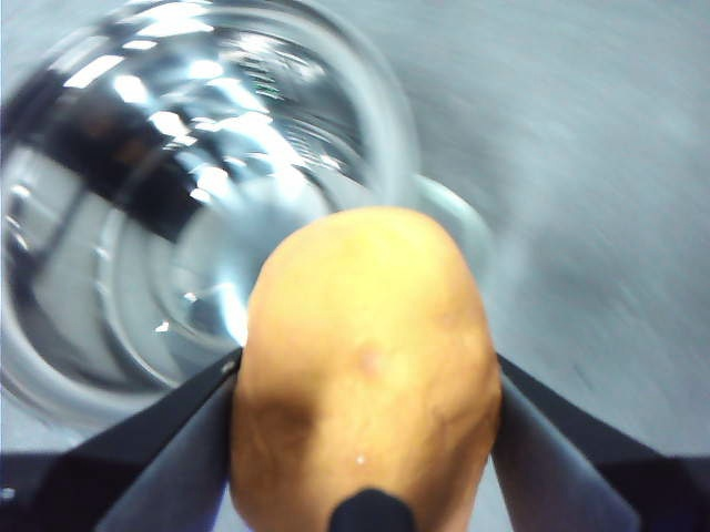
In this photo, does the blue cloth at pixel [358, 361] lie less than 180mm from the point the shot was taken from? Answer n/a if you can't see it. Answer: n/a
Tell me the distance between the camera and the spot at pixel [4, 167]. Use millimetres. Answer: 273mm
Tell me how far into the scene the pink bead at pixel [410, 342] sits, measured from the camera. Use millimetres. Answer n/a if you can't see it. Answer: n/a
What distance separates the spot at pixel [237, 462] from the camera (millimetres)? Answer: 97mm
